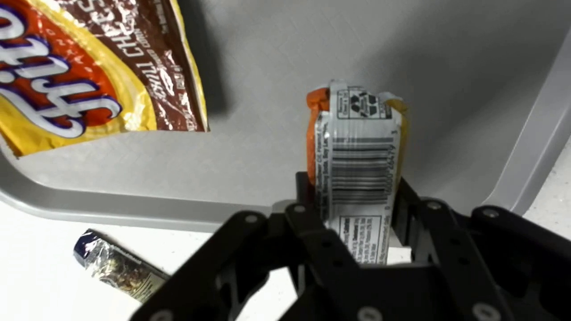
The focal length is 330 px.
Input: How far is the spot at (531, 125) from me, looking through this camera?
1) 10.1 centimeters 2) 22.0 centimeters
Output: 2) 22.0 centimeters
Input: Which of these two is further from the camera: the spot at (220, 264), the spot at (2, 109)?
1) the spot at (2, 109) 2) the spot at (220, 264)
Output: 1) the spot at (2, 109)
Input: From this vantage point, how far off is the spot at (112, 134)?
1) 48.5 centimeters 2) 69.7 centimeters 3) 23.5 centimeters 4) 33.8 centimeters
Output: 3) 23.5 centimeters
